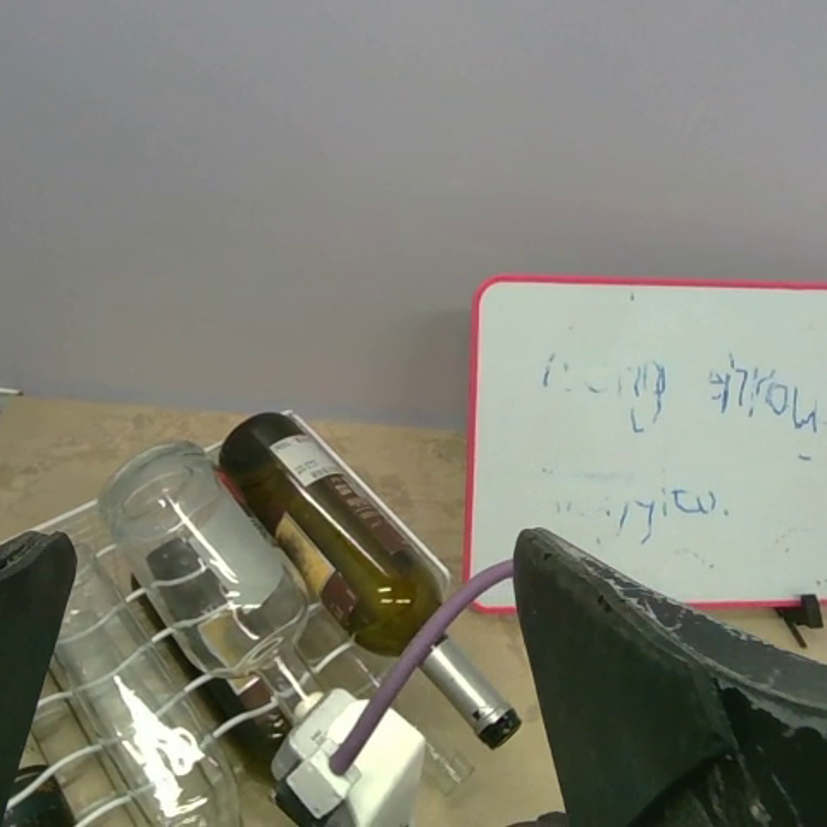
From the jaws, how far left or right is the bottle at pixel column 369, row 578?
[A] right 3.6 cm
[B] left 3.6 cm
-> A
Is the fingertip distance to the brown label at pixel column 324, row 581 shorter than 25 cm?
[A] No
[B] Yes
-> A
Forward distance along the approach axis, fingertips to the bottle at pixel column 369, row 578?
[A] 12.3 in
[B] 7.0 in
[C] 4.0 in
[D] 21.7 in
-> B
